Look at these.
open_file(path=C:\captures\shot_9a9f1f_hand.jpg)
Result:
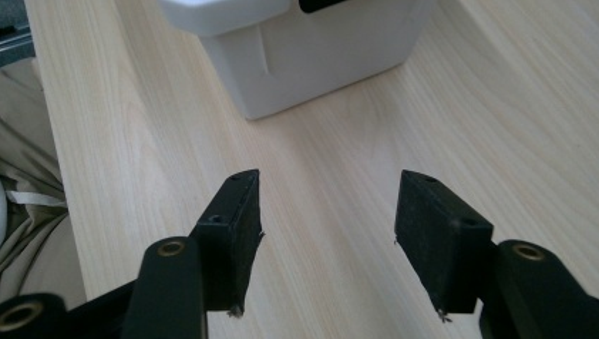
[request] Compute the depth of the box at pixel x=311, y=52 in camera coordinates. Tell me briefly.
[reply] Somewhere near 19.7 centimeters.
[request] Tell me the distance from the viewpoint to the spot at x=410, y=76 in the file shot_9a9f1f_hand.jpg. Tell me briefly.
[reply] Depth: 26.9 centimeters.
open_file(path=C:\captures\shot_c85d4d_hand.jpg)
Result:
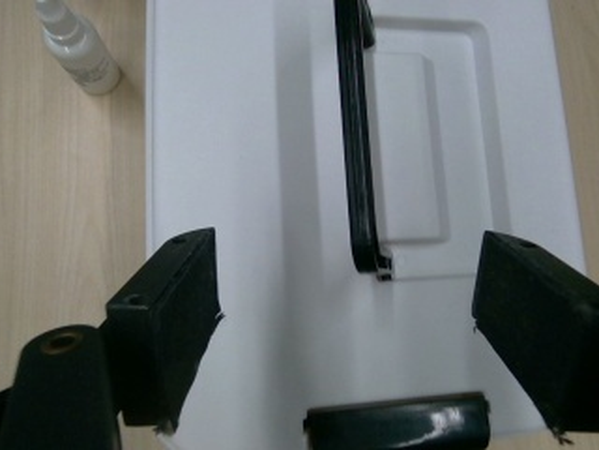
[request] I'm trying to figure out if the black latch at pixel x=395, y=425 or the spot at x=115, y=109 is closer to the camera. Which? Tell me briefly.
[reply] I'd say the black latch at pixel x=395, y=425.
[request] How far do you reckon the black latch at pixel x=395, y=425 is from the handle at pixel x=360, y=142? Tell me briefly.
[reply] Best guess: 10.3 centimeters.
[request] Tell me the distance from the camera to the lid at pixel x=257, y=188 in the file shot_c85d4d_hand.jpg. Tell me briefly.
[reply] Estimated at 15.6 centimeters.
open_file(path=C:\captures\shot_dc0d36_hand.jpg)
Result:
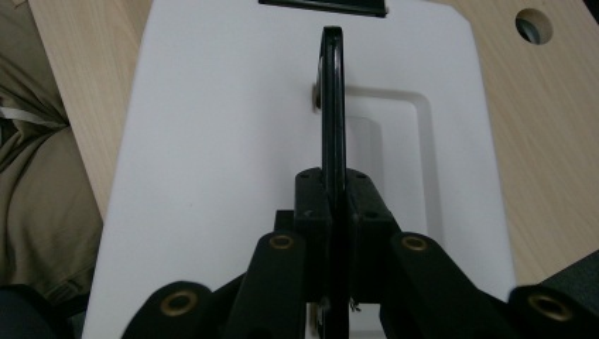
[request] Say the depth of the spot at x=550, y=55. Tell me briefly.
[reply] Maybe 35.8 centimeters.
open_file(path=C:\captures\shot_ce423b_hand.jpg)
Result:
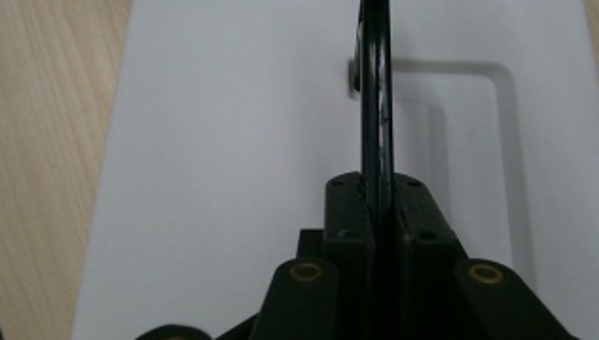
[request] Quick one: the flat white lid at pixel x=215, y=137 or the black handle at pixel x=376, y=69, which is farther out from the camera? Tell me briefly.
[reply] Probably the flat white lid.
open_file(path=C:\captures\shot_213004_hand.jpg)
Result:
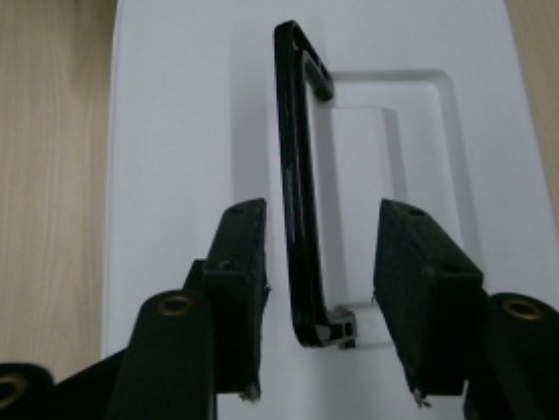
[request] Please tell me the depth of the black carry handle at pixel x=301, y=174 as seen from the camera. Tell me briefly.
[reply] The depth is 13.6 centimeters.
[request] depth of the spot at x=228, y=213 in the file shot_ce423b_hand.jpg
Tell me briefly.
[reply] That's 15.6 centimeters.
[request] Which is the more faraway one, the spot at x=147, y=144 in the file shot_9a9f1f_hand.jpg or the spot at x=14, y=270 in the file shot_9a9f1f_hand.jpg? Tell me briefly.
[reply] Looks like the spot at x=14, y=270 in the file shot_9a9f1f_hand.jpg.
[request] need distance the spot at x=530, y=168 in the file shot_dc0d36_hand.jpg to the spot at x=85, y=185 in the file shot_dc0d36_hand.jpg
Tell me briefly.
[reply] approx 49.8 centimeters
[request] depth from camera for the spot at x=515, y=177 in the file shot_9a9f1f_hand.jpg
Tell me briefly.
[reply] 24.0 centimeters or so.
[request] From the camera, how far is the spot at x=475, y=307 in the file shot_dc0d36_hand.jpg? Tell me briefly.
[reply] It's roughly 5.1 centimeters from the lens.
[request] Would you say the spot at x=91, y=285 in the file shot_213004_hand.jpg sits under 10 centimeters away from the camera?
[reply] No.
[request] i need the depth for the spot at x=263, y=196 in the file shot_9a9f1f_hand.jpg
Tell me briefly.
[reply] It's roughly 23.9 centimeters from the lens.
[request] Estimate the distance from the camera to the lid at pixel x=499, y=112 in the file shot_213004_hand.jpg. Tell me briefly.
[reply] Close to 18.6 centimeters.
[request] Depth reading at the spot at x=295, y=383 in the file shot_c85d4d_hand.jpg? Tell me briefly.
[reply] I'd estimate 14.8 centimeters.
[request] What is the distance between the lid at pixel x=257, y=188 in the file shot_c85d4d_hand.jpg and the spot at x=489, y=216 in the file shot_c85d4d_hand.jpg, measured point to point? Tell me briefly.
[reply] roughly 9.8 centimeters
